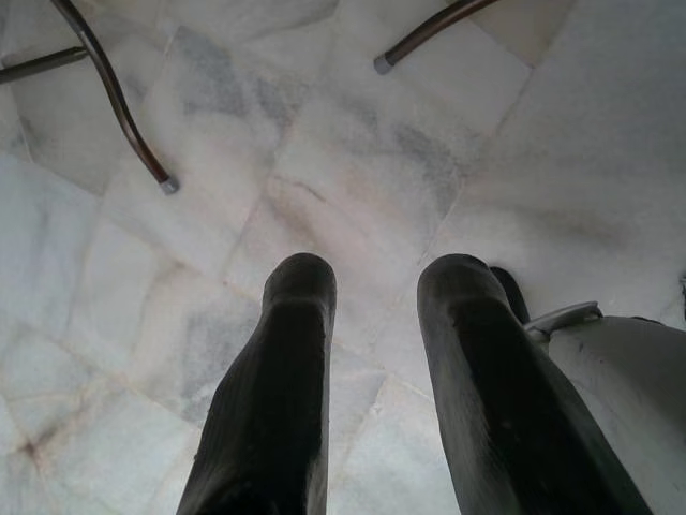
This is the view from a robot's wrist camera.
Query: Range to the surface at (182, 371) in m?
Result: 0.740
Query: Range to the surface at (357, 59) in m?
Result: 0.659
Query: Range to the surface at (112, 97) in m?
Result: 0.628
